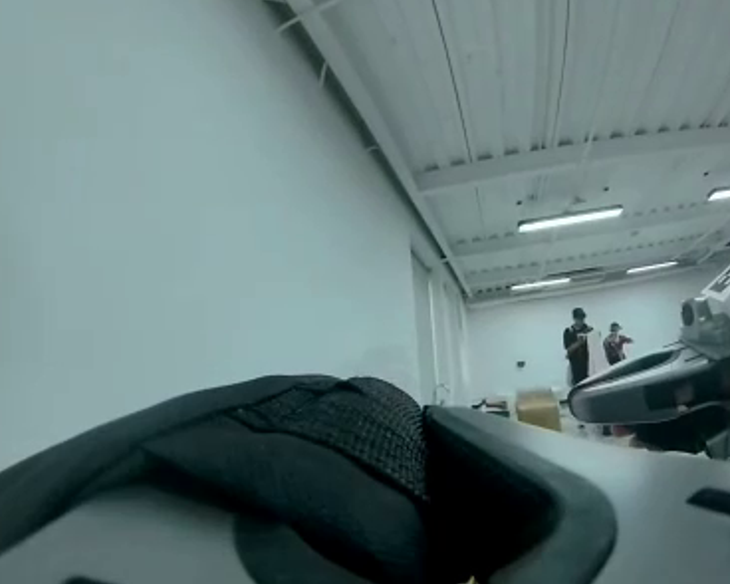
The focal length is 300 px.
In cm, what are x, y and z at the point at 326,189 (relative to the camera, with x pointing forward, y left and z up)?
(159.6, 22.1, 55.5)

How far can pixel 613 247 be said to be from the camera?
4165 mm

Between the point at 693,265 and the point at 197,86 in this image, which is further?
the point at 693,265

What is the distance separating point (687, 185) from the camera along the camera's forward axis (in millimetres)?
2533

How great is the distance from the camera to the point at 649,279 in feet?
13.789

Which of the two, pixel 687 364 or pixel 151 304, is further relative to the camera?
pixel 151 304

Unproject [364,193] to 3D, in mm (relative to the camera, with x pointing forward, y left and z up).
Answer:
(2104, 18, 708)

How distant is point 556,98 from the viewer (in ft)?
5.793

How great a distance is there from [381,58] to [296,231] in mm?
1332

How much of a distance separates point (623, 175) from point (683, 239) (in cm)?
306.0

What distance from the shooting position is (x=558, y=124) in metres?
2.018

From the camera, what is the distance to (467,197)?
3.274 m

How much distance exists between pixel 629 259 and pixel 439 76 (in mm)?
4956

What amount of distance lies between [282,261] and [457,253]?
3.796m

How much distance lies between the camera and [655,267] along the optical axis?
398.0 centimetres

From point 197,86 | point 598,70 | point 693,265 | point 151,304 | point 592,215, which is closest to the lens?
point 151,304

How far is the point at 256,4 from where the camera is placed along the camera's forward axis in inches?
42.10

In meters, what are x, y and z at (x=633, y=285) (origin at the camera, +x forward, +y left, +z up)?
(4.350, -5.059, 0.017)

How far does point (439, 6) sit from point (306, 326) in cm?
187.2

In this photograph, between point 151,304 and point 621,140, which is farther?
point 621,140

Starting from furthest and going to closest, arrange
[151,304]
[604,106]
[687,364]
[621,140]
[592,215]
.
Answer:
[592,215] → [621,140] → [604,106] → [151,304] → [687,364]

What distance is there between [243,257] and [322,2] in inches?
52.06

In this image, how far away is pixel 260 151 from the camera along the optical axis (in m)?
1.133
